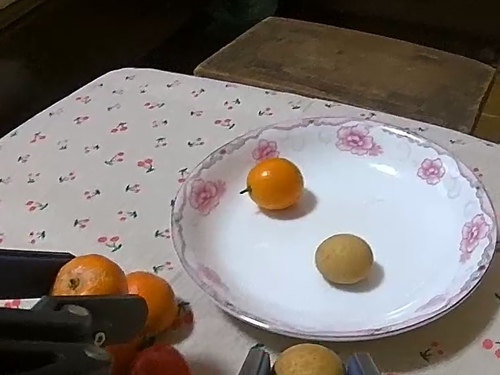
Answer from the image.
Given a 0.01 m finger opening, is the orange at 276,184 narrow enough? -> no
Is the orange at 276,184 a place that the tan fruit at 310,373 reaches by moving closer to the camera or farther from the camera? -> farther
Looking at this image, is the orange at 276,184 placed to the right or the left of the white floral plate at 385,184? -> left
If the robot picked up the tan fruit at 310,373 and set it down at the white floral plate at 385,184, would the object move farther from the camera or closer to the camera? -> farther
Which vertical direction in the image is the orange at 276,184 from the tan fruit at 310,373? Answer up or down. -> up
